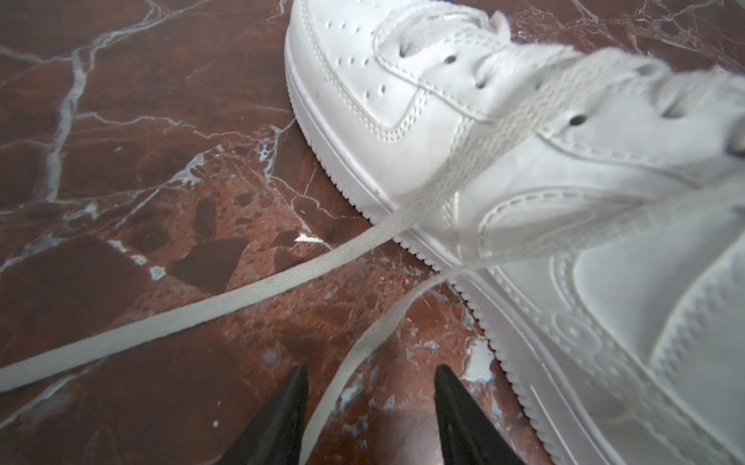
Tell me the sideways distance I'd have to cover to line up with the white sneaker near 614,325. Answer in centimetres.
Best guess: 5.7 centimetres to the right.
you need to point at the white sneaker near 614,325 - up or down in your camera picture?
Camera frame says up.
